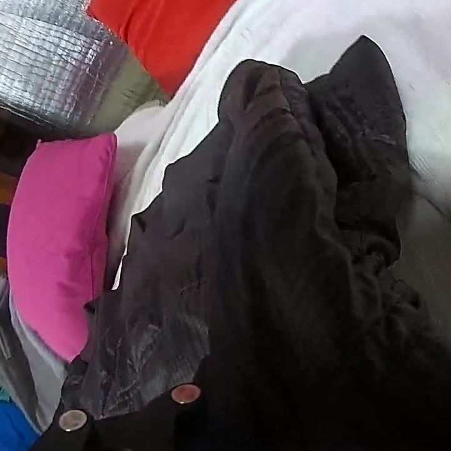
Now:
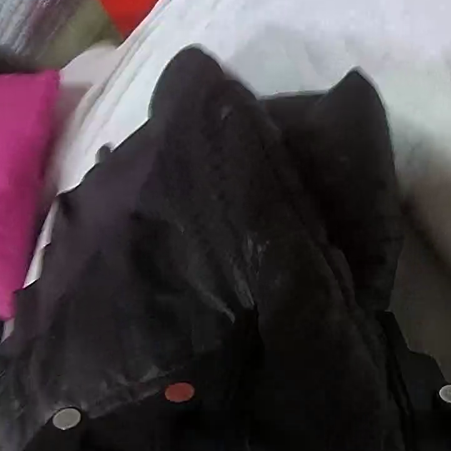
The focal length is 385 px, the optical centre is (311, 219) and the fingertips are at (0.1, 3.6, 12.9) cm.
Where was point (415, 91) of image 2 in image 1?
[437, 112]
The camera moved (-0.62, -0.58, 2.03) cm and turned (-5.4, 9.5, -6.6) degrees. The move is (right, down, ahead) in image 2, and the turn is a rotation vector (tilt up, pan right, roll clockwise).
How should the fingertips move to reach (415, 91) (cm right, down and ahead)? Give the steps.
Same point in image 1: (437, 112)
Lens distortion: too large to triangulate
Depth ≈ 16.4 cm
Right of the camera ≈ 4.7 cm
Down from the camera ≈ -5.9 cm
Offset = (right, down, depth) − fingertips = (4.7, -5.9, 16.4) − (0.1, 3.6, 12.9) = (4.6, -9.5, 3.5) cm
Would the fingertips close on that exact spot? no
